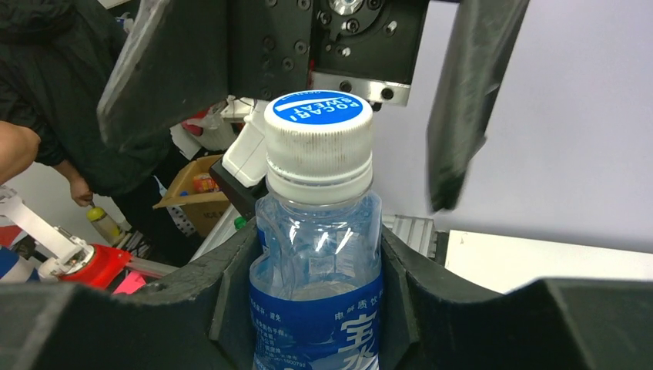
extra depth of pixel x=455, y=214 over pixel x=338, y=229 ... 649 mm
farther from viewpoint pixel x=413, y=311 vs pixel x=35, y=220 ... pixel x=35, y=220
greater camera distance (pixel x=94, y=283, pixel x=230, y=36) ... pixel x=94, y=283
pixel x=431, y=351 depth from viewpoint ... 63 mm
d(pixel x=431, y=351, pixel x=455, y=214) ... 734 mm
distance pixel x=413, y=311 to pixel x=230, y=36 ... 137 mm
